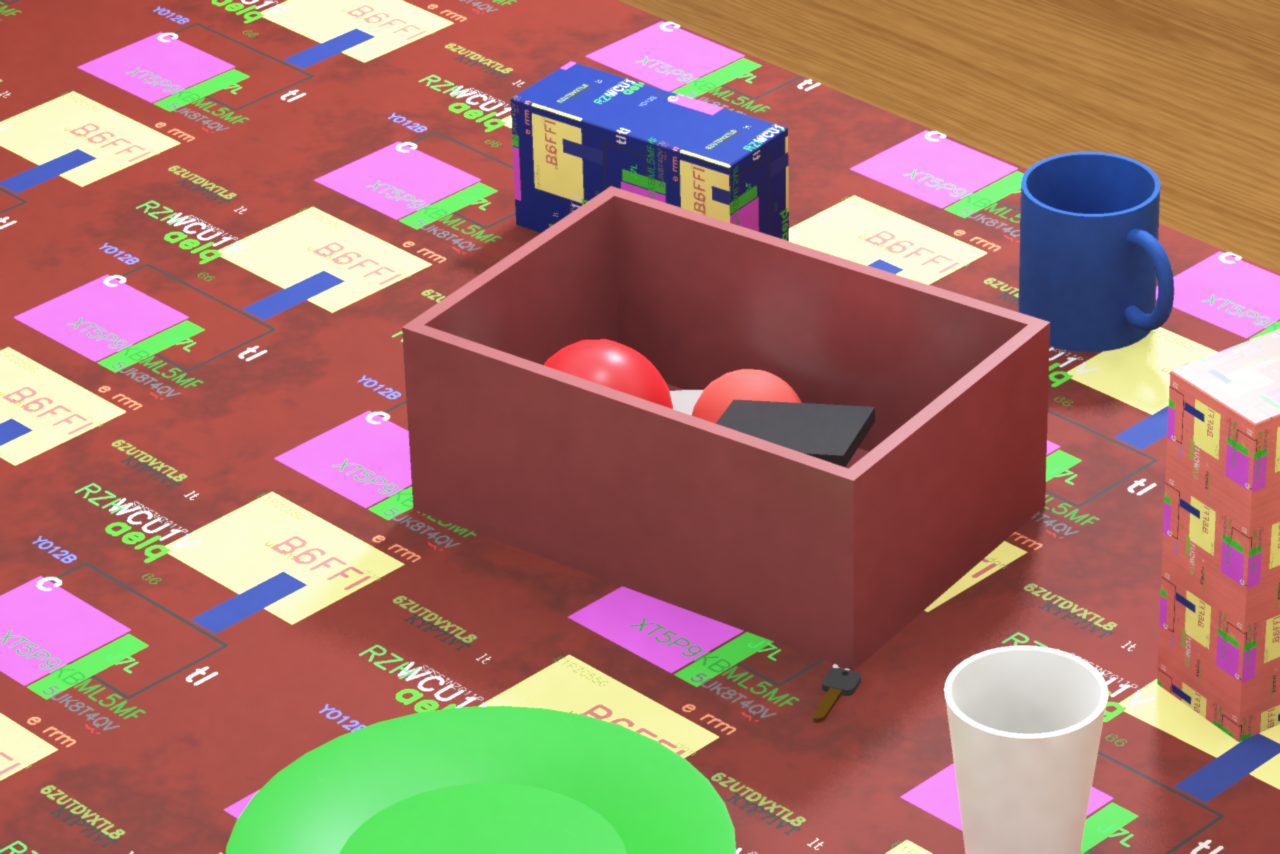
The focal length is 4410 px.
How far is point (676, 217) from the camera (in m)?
2.567
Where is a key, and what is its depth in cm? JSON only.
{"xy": [834, 690], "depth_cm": 234.9}
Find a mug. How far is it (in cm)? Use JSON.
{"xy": [1093, 251], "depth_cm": 262.2}
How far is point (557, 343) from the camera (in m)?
2.583
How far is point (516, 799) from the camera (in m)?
2.270
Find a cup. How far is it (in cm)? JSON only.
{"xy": [1024, 748], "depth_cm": 213.7}
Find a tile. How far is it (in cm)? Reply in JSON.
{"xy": [803, 426], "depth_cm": 243.0}
